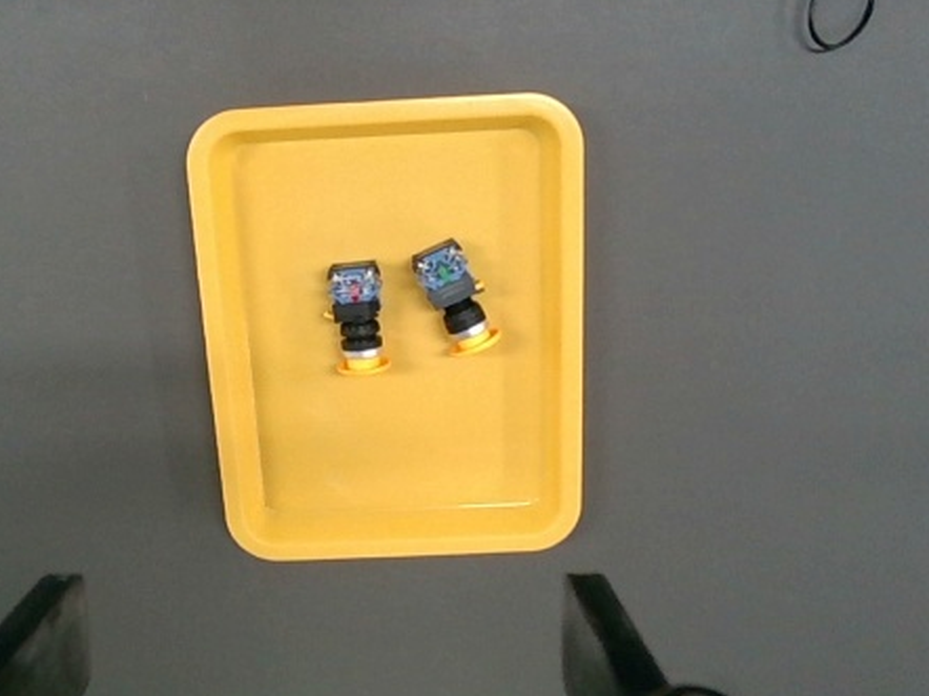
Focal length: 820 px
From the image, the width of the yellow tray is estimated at 0.264 m.
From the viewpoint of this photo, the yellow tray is 0.626 m away.
